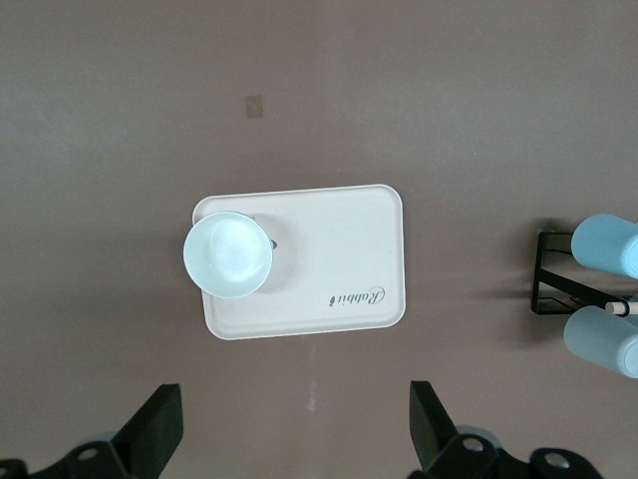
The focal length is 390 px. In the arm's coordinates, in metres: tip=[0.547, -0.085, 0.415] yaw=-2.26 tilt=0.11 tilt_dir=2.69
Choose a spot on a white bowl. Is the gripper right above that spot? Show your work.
White bowl: at (226, 246)
Spot straight below the gripper: (307, 231)
Offset right in the image ≈ -0.117 m
Offset up in the image ≈ -0.016 m
Image right, in the arm's axes = (cos(yaw), sin(yaw)) = (cos(-2.26), sin(-2.26)) = (-0.636, -0.772)
Image up, in the arm's axes = (-sin(yaw), cos(yaw)) = (0.772, -0.636)
Move = offset right × image right + offset up × image up = -0.117 × (-0.636, -0.772) + (-0.016) × (0.772, -0.636) = (0.062, 0.101) m
New position = tip + move = (0.547, -0.085) + (0.062, 0.101) = (0.609, 0.016) m
Length of the move = √(0.062² + 0.101²) = 0.119 m
Lined up (within 0.02 m)? 0.119 ≥ 0.02, so no
